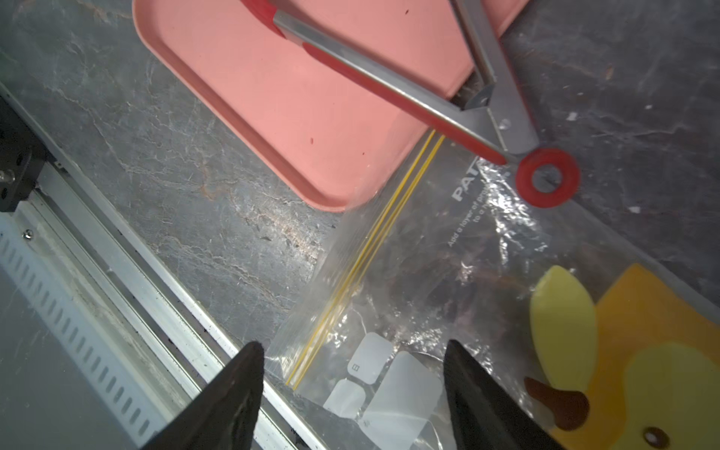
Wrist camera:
- Is pixel (621, 41) in front of pixel (159, 64), as seen from the camera?
- Yes.
- What distance separates pixel (129, 429) from the camera?
- Pixel (129, 429) lies at roughly 20.7 cm from the camera.
- Work out how far pixel (562, 119) is from the camera's viewpoint.
- The depth of pixel (562, 119) is 13.1 cm.
- What's the z-distance of pixel (471, 67) from the camera?
- The z-distance from the camera to pixel (471, 67) is 13.2 cm.
- Judge whether pixel (115, 202) lies more than 50 cm away from the camera.
- No.
